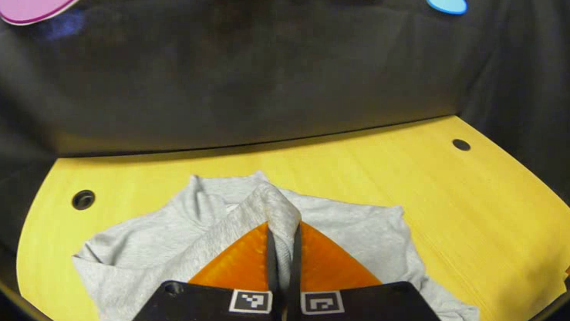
<question>camera to point <288, 129> distance pls</question>
<answer>45.0 cm</answer>
<question>camera to point <236, 28> distance pls</question>
<answer>29.2 cm</answer>
<question>camera to point <254, 230> distance pls</question>
<answer>13.1 cm</answer>
